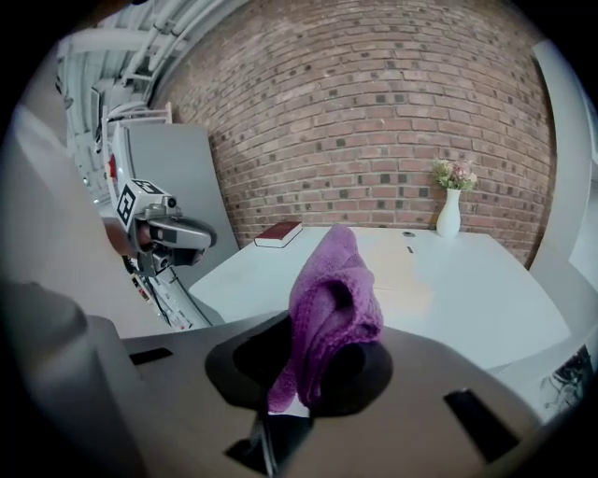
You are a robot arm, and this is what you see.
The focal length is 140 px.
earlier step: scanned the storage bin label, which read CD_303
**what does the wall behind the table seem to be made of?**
reddish-brown bricks

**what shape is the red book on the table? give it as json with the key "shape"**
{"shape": "rectangular"}

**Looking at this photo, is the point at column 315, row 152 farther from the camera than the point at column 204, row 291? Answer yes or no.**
yes

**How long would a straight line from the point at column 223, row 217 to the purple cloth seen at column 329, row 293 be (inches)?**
41.5

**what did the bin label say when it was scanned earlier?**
CD_303

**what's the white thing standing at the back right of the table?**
it's a white vase with flowers in it.

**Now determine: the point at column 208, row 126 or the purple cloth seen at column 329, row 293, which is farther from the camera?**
point at column 208, row 126

